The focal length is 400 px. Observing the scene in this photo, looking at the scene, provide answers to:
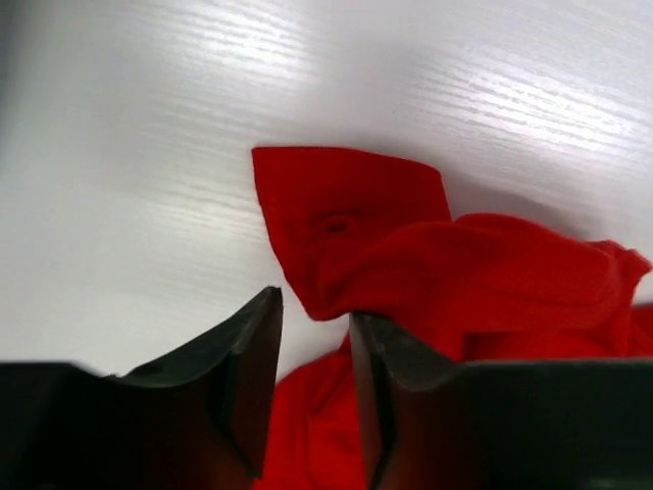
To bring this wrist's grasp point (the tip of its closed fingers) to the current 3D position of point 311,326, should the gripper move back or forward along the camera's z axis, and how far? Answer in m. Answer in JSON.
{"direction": "forward", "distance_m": 0.058}

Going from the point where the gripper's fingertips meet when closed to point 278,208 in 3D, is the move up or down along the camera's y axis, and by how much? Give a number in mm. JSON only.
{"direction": "up", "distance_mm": 34}

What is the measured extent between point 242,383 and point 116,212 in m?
0.138

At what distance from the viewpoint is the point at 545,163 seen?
16.7 centimetres

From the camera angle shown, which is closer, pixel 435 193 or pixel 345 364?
pixel 435 193

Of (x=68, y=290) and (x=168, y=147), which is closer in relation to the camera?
(x=168, y=147)

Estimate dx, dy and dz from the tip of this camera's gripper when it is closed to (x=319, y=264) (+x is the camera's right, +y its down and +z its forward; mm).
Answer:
(2, -10, 15)

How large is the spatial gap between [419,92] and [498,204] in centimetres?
6.1

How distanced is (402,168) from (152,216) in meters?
0.114

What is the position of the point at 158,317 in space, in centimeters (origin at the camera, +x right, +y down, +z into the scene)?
(-8.9, 3.5, 20.7)

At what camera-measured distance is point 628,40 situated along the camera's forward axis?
14.6cm

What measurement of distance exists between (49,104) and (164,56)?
5.4 centimetres

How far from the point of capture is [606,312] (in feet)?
0.459

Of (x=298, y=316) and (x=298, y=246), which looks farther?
(x=298, y=316)

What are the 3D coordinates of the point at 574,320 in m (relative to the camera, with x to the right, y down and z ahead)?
(0.085, 0.024, 0.137)

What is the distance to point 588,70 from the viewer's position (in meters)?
0.151

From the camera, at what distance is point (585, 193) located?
0.565ft

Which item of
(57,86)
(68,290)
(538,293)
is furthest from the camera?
(68,290)

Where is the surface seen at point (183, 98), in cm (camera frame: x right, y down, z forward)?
(-5.9, -6.1, 15.9)

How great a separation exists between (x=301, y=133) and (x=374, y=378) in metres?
0.122

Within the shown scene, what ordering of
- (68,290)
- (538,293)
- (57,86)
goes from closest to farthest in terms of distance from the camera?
(538,293) → (57,86) → (68,290)

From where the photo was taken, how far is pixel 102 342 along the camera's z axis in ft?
0.708

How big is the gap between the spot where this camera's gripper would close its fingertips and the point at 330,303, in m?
0.007

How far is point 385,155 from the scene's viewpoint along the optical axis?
166 mm

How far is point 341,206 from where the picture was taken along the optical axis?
0.166 meters

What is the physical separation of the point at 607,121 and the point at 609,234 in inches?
2.03

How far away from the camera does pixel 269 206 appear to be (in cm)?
16.9
